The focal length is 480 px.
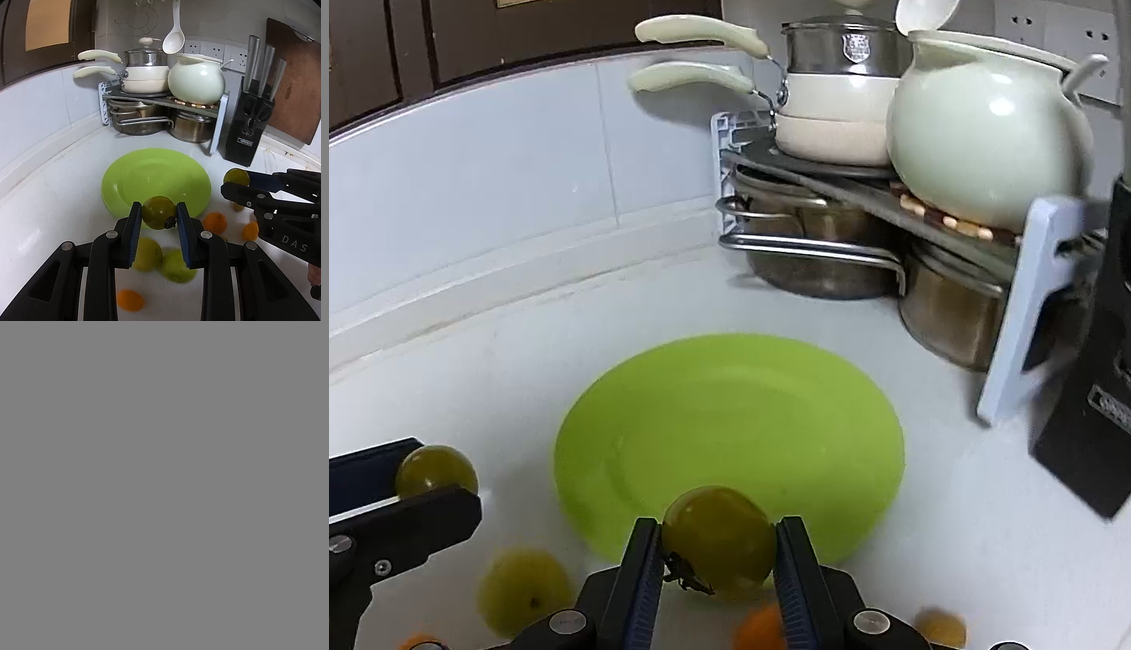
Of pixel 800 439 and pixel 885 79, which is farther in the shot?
pixel 885 79

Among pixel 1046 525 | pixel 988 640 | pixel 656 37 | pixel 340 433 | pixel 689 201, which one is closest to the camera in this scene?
pixel 988 640

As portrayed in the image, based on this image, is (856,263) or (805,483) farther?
(856,263)

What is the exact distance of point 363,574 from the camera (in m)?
0.076

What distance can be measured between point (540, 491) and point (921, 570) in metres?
0.237

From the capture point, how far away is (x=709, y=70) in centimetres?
43.8

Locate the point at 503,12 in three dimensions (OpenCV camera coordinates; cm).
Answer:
(-24.9, -37.3, 42.8)

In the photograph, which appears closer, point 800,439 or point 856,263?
point 800,439

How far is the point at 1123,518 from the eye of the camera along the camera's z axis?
22.7 centimetres

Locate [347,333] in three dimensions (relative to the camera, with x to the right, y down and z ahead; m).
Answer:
(-0.432, -0.009, 0.424)

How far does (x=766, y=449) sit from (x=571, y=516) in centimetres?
12.8

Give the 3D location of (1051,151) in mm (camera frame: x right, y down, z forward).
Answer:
(192, -113, 233)

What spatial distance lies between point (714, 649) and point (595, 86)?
517mm

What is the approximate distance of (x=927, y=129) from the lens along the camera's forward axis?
0.278 meters

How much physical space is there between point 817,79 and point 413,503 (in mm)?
432

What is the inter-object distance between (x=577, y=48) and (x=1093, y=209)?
53.8cm

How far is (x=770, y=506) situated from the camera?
0.855 feet

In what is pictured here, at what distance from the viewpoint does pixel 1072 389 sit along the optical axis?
9.83 inches

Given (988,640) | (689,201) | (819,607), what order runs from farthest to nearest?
(689,201) → (988,640) → (819,607)

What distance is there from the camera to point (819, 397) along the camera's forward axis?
0.334m

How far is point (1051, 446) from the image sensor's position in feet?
0.874

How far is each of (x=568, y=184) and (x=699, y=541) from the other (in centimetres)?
48.5

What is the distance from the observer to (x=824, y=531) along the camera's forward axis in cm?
23.3
